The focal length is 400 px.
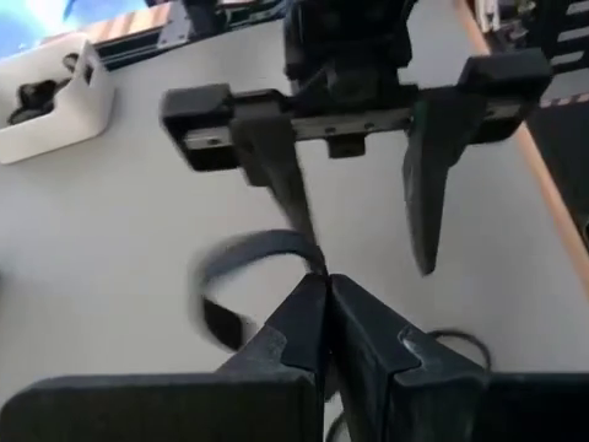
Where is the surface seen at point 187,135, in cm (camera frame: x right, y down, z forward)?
(-5.4, -4.2, 19.8)

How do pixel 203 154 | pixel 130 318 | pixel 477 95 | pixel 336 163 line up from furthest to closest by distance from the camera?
pixel 336 163, pixel 130 318, pixel 203 154, pixel 477 95

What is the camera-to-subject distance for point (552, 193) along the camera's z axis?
0.34 metres

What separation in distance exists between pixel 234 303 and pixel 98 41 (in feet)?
1.86

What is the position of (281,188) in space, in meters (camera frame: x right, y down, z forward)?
(-0.006, -0.015, 0.182)

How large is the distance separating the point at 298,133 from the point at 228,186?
9.62 inches

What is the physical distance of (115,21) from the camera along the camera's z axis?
71.1 cm

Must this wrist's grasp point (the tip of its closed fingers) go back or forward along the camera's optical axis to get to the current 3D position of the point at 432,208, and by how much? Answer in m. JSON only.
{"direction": "forward", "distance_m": 0.065}

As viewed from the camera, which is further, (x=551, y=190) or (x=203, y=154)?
(x=551, y=190)

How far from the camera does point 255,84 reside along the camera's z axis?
20.56 inches

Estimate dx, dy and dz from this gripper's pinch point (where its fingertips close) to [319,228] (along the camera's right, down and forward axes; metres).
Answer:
(0.015, -0.012, 0.270)

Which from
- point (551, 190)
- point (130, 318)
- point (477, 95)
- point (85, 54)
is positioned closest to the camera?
point (477, 95)

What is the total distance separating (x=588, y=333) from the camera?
11.01 inches

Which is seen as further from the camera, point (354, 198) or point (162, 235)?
point (162, 235)

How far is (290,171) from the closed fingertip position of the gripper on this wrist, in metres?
0.09

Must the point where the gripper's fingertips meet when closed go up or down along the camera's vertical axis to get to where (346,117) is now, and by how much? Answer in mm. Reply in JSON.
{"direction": "up", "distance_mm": 72}

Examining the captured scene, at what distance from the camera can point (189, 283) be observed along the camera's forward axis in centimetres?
38.1

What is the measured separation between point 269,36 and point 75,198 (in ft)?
1.14

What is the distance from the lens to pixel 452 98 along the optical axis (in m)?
0.18

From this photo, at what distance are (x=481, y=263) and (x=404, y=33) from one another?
0.21m

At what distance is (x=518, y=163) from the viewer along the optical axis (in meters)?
0.36

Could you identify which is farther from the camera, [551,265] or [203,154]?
[551,265]

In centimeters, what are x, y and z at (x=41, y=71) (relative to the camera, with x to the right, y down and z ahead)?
(-38.2, -22.5, 59.0)

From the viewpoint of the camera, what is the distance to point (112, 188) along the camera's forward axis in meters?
0.48

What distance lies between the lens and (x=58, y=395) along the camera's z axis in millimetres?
35

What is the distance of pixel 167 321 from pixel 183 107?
0.24 meters

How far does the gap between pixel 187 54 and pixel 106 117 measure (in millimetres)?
155
